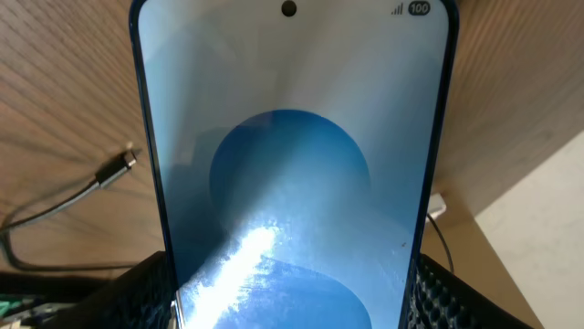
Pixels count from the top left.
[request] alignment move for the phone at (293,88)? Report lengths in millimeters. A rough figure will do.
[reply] 1 mm right and 57 mm up
